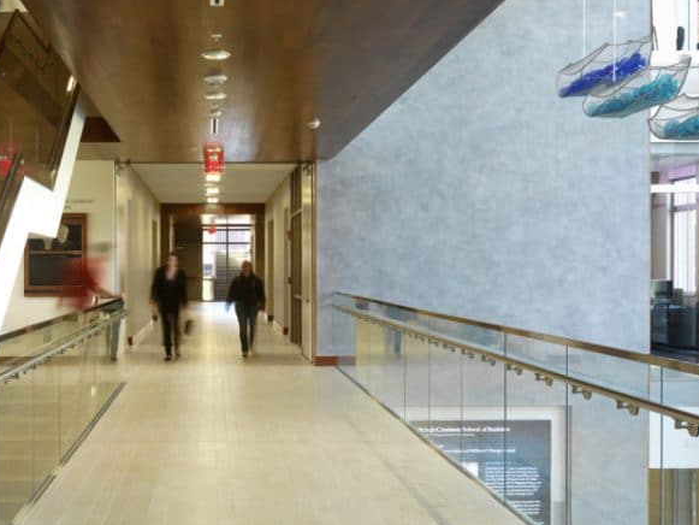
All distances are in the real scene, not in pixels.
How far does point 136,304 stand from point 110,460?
454 inches

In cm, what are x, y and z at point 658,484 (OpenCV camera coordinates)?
(116, 83, 362)

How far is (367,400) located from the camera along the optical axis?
10.2 m

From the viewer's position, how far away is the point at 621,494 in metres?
4.00

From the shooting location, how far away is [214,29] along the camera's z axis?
6519mm

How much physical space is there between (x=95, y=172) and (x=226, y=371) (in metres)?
4.34

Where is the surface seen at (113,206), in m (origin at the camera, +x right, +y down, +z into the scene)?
(-3.72, -0.88, 15.01)

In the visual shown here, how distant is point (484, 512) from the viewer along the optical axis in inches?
220

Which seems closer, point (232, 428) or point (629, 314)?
point (232, 428)

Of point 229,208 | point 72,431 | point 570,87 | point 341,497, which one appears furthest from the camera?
point 229,208

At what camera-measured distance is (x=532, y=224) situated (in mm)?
14626

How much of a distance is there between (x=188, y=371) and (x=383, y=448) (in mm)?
5629

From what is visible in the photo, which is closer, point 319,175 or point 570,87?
point 570,87

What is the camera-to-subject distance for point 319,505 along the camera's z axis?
18.8ft

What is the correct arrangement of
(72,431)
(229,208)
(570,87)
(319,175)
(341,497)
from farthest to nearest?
(229,208), (319,175), (570,87), (72,431), (341,497)

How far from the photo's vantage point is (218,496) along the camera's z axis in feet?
19.3

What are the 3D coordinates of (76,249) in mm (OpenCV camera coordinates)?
(-4234, -196, 14700)

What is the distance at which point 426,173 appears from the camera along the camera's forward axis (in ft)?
47.4

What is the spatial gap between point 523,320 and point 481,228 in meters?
1.54

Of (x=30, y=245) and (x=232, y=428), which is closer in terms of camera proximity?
(x=232, y=428)

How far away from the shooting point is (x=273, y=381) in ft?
38.7

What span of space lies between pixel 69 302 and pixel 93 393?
625cm

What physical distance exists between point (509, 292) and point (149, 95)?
723 cm
